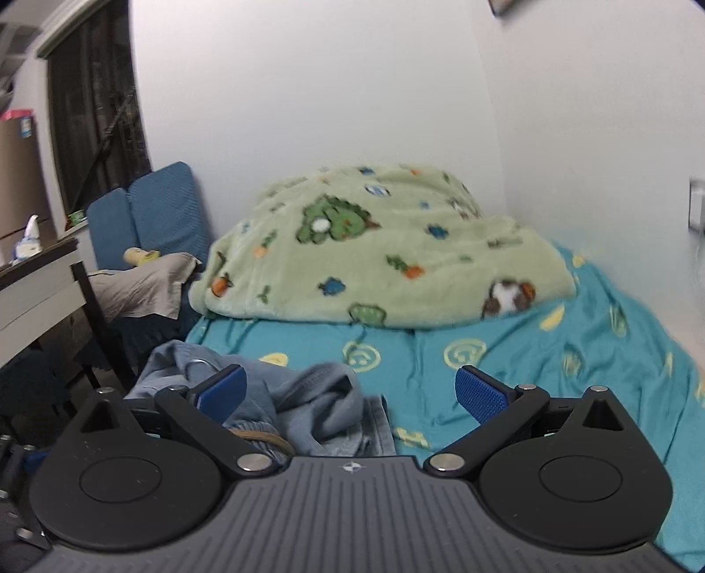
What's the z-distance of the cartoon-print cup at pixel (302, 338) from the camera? Can't see any cartoon-print cup
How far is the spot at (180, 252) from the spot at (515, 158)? 1.28 metres
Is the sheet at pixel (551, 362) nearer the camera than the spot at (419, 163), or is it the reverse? The sheet at pixel (551, 362)
